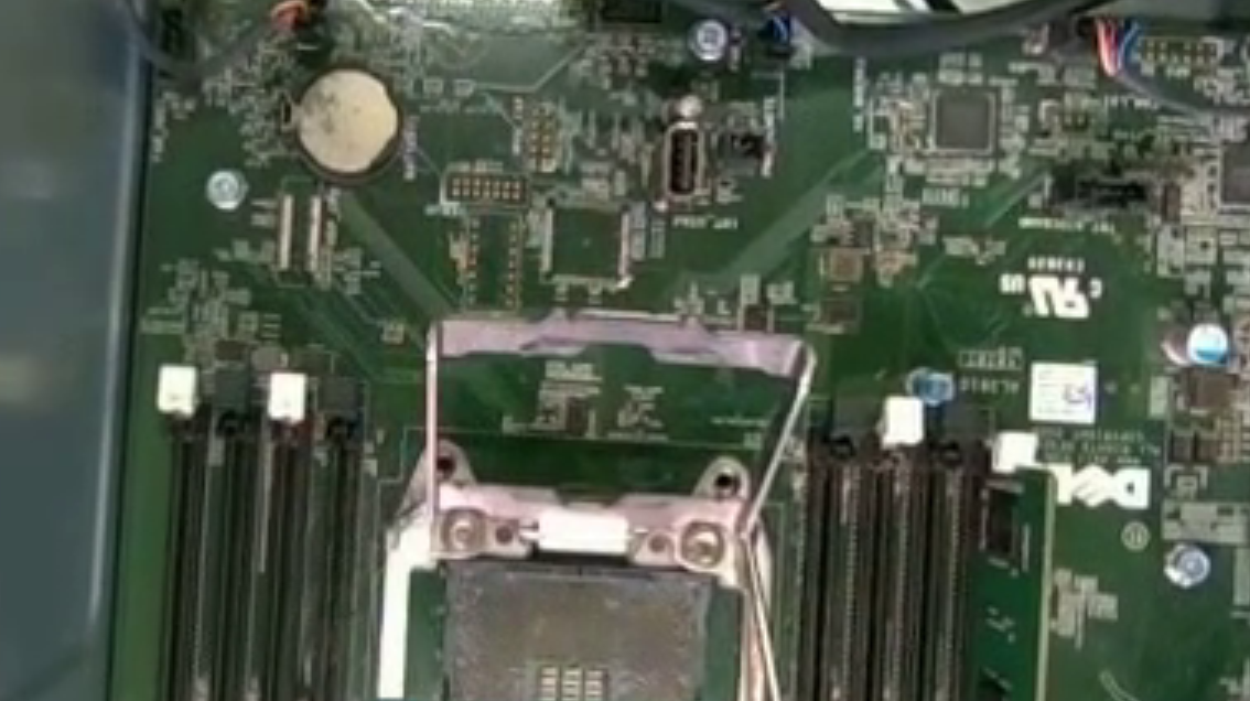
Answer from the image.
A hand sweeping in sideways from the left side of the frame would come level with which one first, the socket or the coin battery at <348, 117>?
The coin battery.
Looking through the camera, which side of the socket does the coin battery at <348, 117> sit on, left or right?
Left.
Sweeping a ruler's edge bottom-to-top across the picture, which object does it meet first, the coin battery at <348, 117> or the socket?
The socket.
